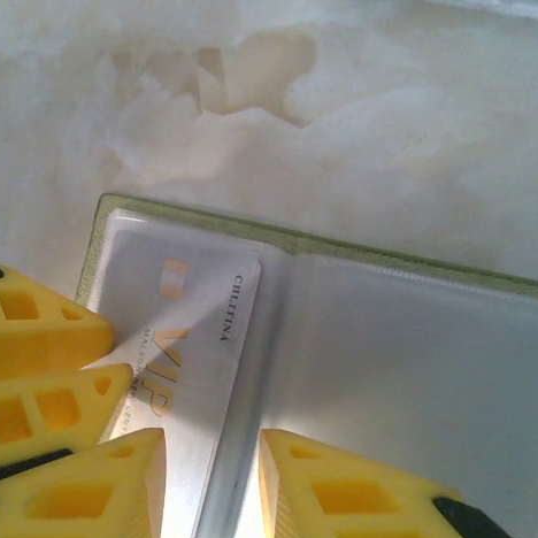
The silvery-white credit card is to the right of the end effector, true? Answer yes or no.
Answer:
No
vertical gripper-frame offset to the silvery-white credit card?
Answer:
Up: 1.3 cm
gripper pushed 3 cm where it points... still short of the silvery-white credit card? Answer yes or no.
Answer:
Yes
